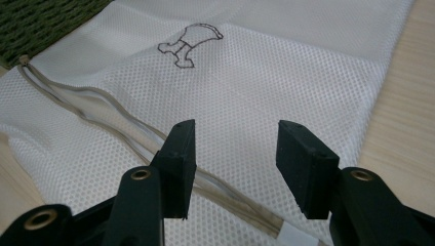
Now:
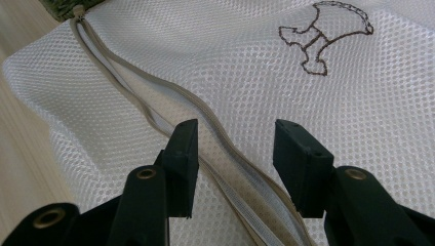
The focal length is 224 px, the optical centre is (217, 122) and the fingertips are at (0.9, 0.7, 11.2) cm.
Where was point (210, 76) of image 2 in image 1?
[111, 78]
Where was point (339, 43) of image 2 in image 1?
[198, 47]
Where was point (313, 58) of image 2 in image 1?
[182, 58]
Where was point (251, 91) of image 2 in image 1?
[141, 83]
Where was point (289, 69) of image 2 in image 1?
[166, 67]
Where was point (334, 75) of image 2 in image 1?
[199, 66]
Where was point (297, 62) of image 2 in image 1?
[170, 62]
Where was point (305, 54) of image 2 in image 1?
[176, 57]
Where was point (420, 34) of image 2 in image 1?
[249, 34]
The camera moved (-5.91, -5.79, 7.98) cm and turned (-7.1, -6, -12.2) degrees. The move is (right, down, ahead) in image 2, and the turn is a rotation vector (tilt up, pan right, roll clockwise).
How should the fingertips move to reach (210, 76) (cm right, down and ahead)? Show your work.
Same point in image 1: (111, 78)
Lens distortion: small
Corrected for the turn = (111, 78) rotated by (7.1, 6, 12.2) degrees = (149, 32)
Shift in x = 149 - 210 = -61 px
Pixels from centre = 149 - 217 = -68 px
Depth = (focal length * move right - pixels from centre * move ahead) / shift = (224 * (-5.91) - (-68) * 7.98) / (-61) = (-1323.84 - (-542.64)) / (-61) = -781.2 / (-61) = 12.8 cm
Right of the camera = (x - centre x) * depth / focal length = (210 - 217) * 12.8 / 224 = -0.4 cm
Down from the camera = (y - centre y) * depth / focal length = (76 - 122) * 12.8 / 224 = -2.6 cm
From the fingertips = (right, down, depth) - fingertips = (-0.4, -2.6, 12.8) - (0.9, 0.7, 11.2) = (-1.3, -3.3, 1.6) cm
Would closing now pinch that exact spot? no
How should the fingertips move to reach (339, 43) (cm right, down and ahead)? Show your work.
Same point in image 1: (198, 47)
Lens distortion: small
Corrected for the turn = (198, 47) rotated by (7.1, 6, 12.2) degrees = (241, 15)
Shift in x = 241 - 339 = -98 px
Pixels from centre = 241 - 217 = 24 px
Depth = (focal length * move right - pixels from centre * move ahead) / shift = (224 * (-5.91) - 24 * 7.98) / (-98) = (-1323.84 - 191.52) / (-98) = -1515.36 / (-98) = 15.5 cm
Right of the camera = (x - centre x) * depth / focal length = (339 - 217) * 15.5 / 224 = 8.4 cm
Down from the camera = (y - centre y) * depth / focal length = (43 - 122) * 15.5 / 224 = -5.5 cm
From the fingertips = (right, down, depth) - fingertips = (8.4, -5.5, 15.5) - (0.9, 0.7, 11.2) = (7.5, -6.2, 4.3) cm
Would closing now pinch that exact spot? no
